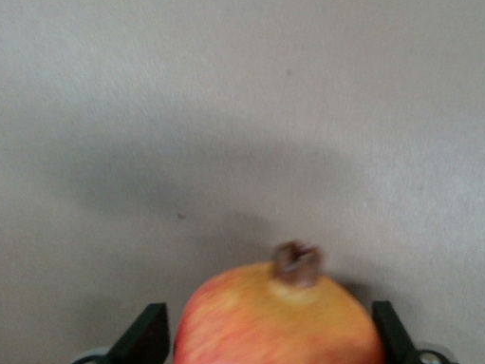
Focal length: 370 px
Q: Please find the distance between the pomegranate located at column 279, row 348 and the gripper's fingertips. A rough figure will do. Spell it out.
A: six centimetres
